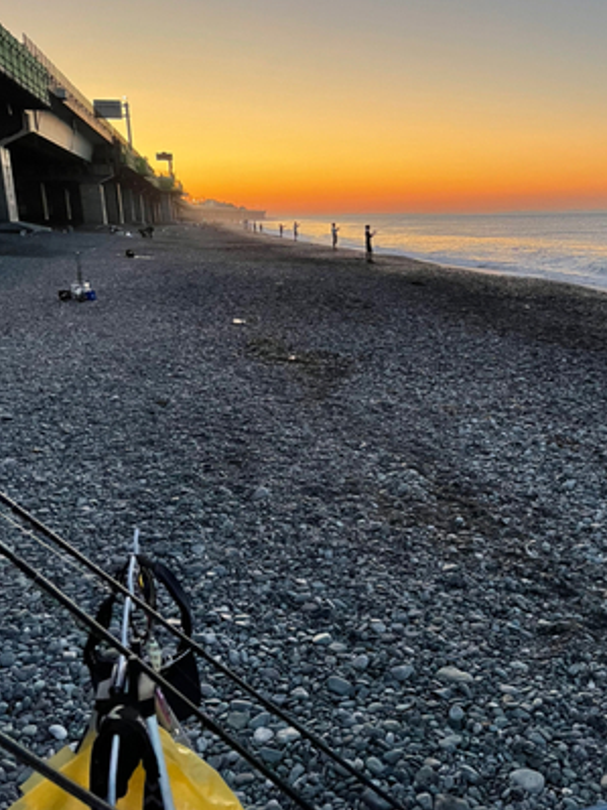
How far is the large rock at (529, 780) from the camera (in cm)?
410.5
